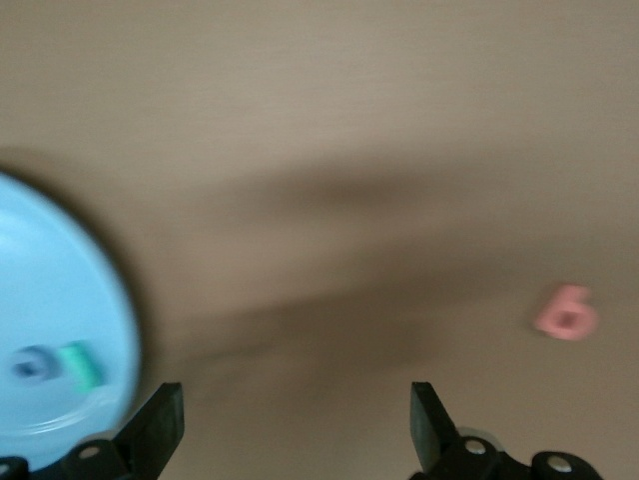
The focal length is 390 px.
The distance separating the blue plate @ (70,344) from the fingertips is 16.1cm.
